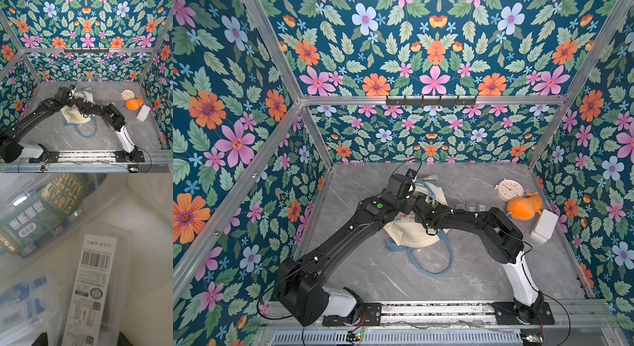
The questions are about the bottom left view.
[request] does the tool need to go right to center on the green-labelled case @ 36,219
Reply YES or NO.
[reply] NO.
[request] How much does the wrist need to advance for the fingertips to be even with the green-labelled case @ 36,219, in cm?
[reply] ~4.5 cm.
